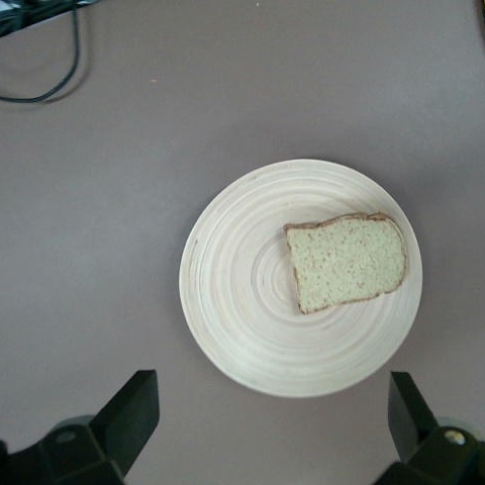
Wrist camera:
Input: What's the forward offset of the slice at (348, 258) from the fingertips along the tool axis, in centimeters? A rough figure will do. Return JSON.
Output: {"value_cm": 32}
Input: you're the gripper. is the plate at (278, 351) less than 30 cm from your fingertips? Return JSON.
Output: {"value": false}
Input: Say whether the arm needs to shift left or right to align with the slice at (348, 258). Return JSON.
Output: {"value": "right"}
